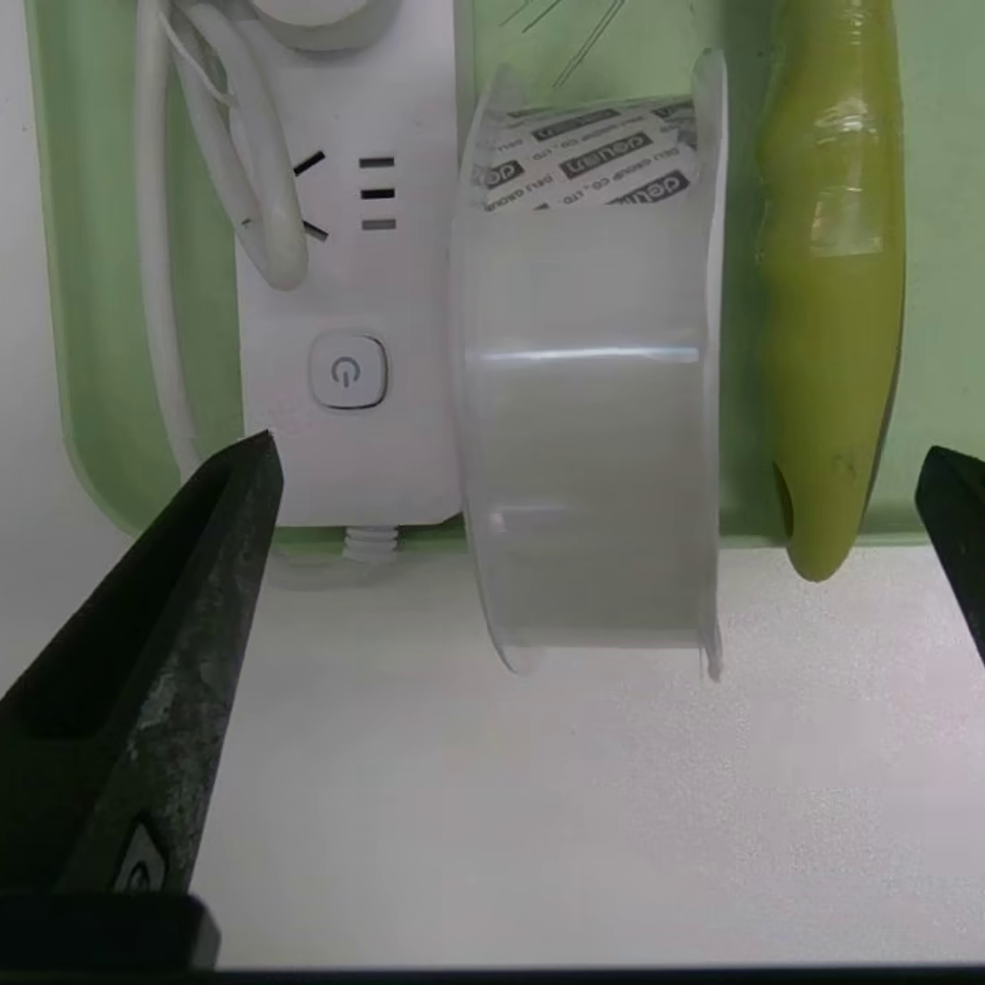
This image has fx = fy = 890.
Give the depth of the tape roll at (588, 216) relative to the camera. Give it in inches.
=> I'd say 4.7 inches.
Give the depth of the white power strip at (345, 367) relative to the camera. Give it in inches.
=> I'd say 7.2 inches.
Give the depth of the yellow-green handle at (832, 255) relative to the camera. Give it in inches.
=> I'd say 6.7 inches.
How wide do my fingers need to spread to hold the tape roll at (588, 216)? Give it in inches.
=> About 1.3 inches.
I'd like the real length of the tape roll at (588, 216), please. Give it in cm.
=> About 8.3 centimeters, I think.
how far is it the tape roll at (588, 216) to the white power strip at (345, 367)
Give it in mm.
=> Looks like 79 millimeters.
